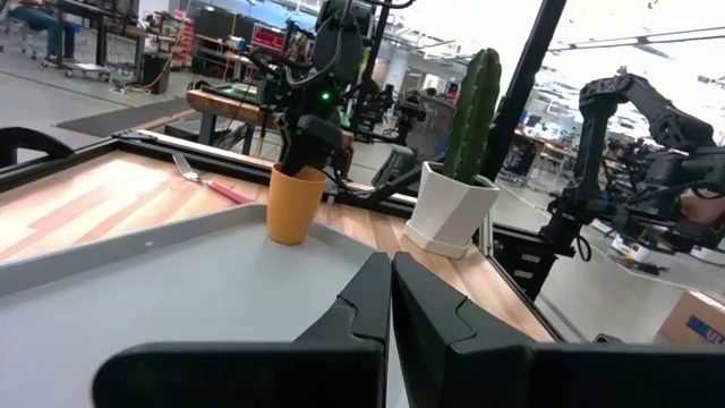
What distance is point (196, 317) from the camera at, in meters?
Approximately 0.347 m.
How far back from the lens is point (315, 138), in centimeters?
50.9 cm or so.
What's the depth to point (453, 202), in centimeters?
62.2 cm, roughly.
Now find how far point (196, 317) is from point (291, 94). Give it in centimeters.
roughly 30.3 cm
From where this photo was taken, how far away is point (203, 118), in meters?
Looks like 1.934 m.
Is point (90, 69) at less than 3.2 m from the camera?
nope
